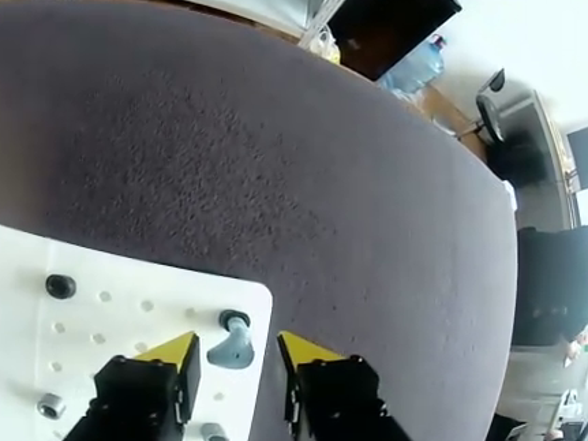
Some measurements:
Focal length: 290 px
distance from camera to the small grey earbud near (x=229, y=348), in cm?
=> 9.8
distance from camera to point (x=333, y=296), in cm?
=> 16.4
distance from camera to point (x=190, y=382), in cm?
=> 8.0
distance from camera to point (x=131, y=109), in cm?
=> 13.2
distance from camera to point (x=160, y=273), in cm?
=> 11.9
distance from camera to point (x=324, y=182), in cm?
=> 17.8
